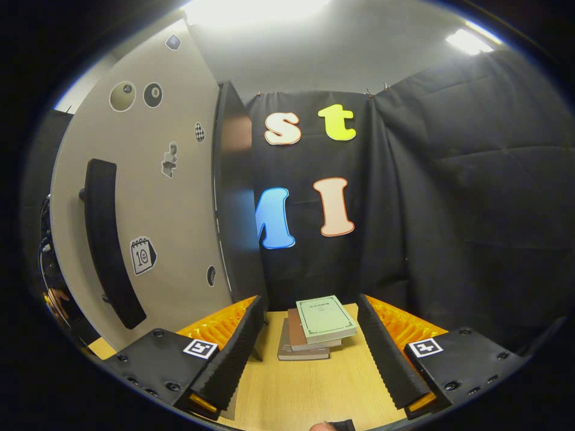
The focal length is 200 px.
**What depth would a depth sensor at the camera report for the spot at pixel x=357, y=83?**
0.910m

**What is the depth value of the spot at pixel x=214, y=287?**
0.324m

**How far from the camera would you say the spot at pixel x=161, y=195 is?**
0.213m

